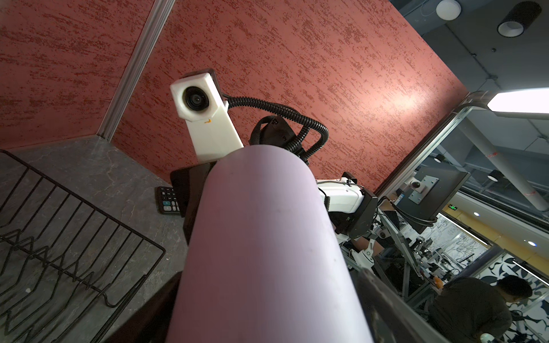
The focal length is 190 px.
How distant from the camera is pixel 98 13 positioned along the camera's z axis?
0.475 m

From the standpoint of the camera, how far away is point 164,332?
2.81 inches

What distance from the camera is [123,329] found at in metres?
0.061

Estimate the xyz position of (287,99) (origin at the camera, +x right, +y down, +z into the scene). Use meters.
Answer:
(0.055, -0.247, 0.716)

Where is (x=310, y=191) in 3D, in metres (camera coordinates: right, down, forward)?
(0.020, 0.010, 0.101)

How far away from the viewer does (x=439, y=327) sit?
6.558 ft

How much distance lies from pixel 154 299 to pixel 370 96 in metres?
0.814

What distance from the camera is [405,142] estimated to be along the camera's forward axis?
2.489 ft

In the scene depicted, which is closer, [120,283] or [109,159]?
[120,283]

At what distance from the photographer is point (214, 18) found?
0.644 metres

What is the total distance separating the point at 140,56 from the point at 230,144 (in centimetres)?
70.5

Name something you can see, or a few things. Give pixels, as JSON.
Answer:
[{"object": "lilac tumbler", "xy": [266, 253]}]

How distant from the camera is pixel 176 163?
0.789 metres

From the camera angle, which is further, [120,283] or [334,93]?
[334,93]

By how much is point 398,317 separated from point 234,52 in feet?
2.510

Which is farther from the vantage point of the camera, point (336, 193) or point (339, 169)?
point (339, 169)

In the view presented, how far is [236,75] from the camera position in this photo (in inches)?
27.31

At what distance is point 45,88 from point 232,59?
49.7 centimetres
